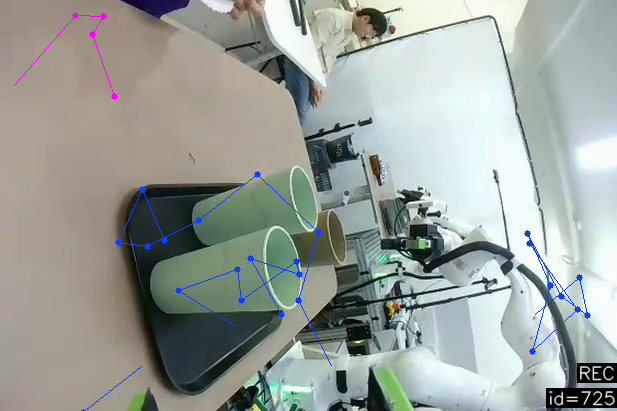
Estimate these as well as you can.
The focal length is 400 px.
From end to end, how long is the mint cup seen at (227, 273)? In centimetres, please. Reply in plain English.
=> My estimate is 16.8 centimetres.
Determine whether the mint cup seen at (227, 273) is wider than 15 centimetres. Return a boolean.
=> False
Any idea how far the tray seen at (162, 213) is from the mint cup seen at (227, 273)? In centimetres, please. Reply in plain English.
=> About 14.0 centimetres, straight-line.
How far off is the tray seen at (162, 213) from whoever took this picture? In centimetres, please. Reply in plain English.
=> Estimated at 47.3 centimetres.
